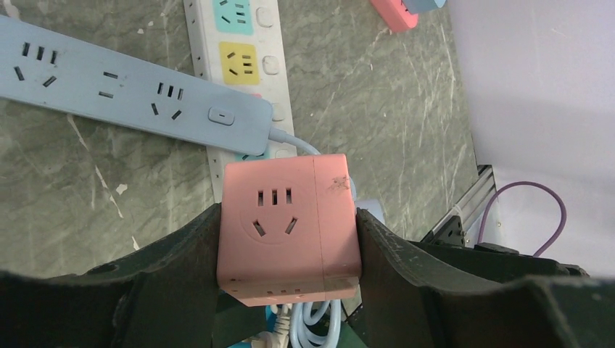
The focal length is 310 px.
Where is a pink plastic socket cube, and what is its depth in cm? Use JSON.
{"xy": [289, 257], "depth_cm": 12.7}
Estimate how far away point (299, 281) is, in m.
0.128
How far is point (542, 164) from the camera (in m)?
0.602
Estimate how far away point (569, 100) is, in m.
0.529
